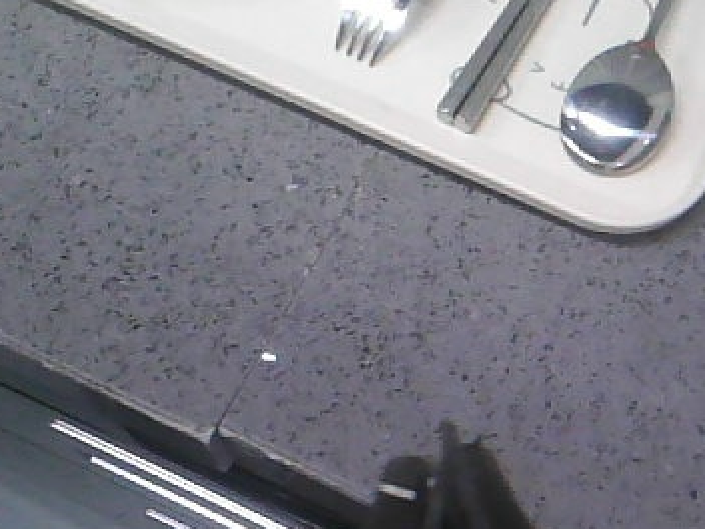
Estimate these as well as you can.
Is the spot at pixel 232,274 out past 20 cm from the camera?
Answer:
yes
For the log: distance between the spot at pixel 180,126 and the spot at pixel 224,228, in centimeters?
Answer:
4.4
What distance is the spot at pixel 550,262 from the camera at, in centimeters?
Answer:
32.0
